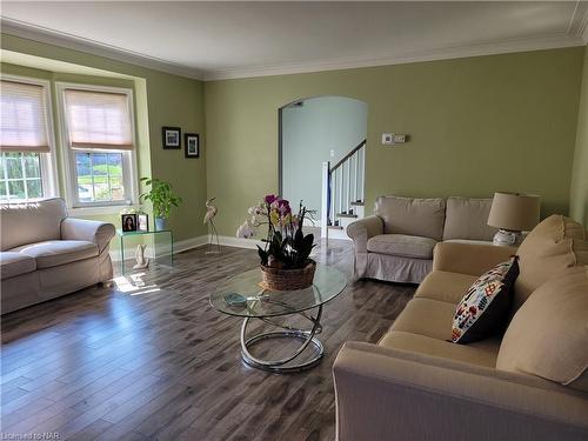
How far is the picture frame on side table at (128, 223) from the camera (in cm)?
483.6
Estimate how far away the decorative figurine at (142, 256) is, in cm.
495.7
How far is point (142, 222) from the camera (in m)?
4.88
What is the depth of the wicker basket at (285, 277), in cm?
259.4
